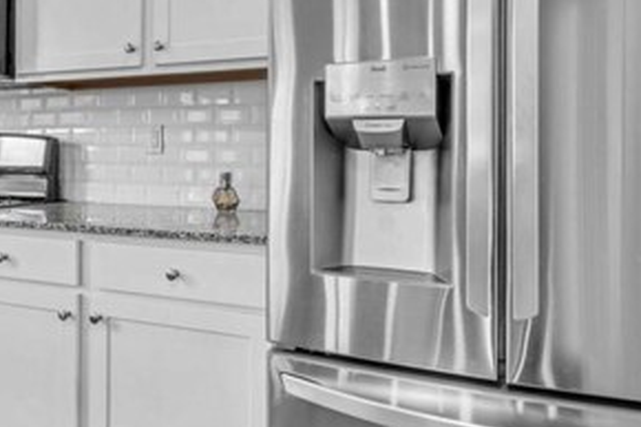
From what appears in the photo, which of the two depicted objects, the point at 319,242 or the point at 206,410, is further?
the point at 206,410

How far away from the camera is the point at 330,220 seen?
127 centimetres

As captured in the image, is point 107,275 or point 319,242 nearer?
point 319,242

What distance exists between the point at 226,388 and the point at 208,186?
89 centimetres

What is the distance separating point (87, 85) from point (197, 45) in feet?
2.27

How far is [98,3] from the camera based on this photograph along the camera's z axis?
2.20 meters

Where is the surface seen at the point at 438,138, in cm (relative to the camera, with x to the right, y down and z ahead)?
(20, -13, 117)

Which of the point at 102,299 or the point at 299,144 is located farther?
the point at 102,299

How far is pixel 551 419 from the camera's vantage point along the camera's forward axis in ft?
3.63

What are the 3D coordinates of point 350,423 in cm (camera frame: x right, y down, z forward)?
(5, 36, 125)

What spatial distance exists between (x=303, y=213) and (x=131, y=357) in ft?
2.88

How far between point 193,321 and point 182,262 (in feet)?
0.51

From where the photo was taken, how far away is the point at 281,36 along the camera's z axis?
4.14 ft

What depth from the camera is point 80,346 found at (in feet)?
6.40

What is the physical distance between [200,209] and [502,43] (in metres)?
1.53

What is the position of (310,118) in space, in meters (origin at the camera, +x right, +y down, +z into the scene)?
(-0.02, -0.18, 1.24)

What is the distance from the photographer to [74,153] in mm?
2672

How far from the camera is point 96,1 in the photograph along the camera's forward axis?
2.20m

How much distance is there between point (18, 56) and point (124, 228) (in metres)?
0.97

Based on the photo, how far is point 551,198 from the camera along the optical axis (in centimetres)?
108

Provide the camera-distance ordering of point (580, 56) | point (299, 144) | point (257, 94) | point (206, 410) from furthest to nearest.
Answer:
1. point (257, 94)
2. point (206, 410)
3. point (299, 144)
4. point (580, 56)

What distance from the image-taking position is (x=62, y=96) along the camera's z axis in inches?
106

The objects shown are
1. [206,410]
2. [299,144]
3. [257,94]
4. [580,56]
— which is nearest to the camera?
[580,56]
